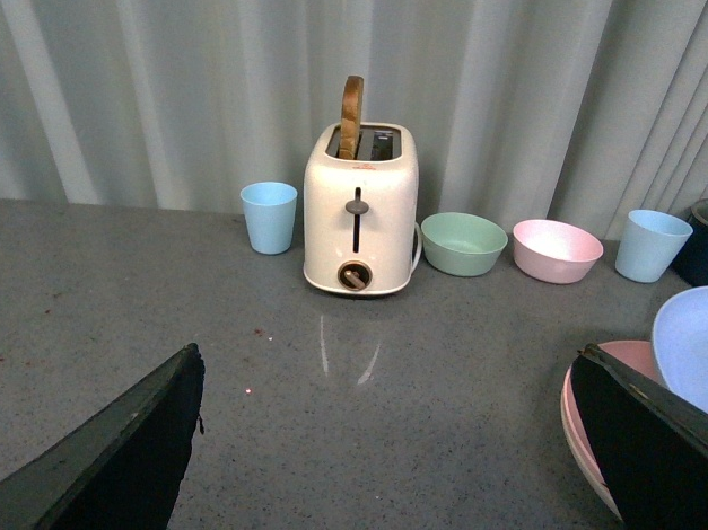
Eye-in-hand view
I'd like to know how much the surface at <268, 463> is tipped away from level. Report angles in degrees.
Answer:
0
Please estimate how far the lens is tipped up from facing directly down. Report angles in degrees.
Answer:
59
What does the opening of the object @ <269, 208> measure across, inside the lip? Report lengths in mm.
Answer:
83
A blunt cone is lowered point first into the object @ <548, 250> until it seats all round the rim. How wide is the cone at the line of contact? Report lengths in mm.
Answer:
116
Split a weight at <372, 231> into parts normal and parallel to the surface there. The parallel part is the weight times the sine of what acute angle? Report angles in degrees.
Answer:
90
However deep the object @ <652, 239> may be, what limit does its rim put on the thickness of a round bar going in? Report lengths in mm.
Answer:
76
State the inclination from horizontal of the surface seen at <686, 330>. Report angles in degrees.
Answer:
50
